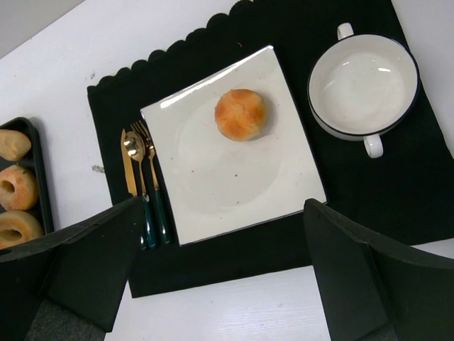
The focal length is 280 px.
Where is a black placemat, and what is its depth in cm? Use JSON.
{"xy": [398, 193], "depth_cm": 30.8}
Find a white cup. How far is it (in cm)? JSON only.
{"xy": [363, 87], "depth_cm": 32.2}
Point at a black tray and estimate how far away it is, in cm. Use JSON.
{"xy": [32, 161], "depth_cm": 53.8}
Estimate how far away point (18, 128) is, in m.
0.529
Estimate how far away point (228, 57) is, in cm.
39.1
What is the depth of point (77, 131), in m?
0.503
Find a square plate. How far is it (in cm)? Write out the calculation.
Location: (228, 185)
Opposite edges: (205, 78), (254, 224)
Size in the image = sqrt((254 - 205)**2 + (224 - 78)**2) = 154 px
Real size ~ 21.3 cm
Depth = focal length * real size / size in the image = 280 * 21.3 / 154 = 38.7 cm
